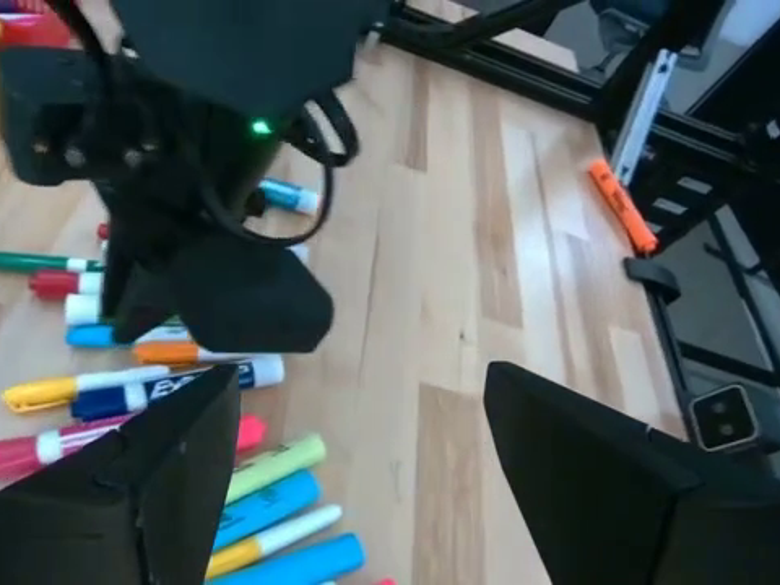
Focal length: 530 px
Q1. As seen in this image, should the gripper go up or down to move toward the pink marker at (x=12, y=457)?
A1. down

Q2. Starting at the pink marker at (x=12, y=457) in the picture, would you move down or up to reach the white cap at (x=80, y=303)?
A2. up

Q3. Should the gripper move to the right or to the left in order to line up with the pink marker at (x=12, y=457)?
A3. left

Q4. Assume the gripper stays where it is. Does the white cap at (x=80, y=303) need to move right to align with it?
A4. yep

Q5. Suppose the gripper extends 30 centimetres forward. Do the fingertips end up beyond the point level with the pink marker at (x=12, y=457)?
A5. yep

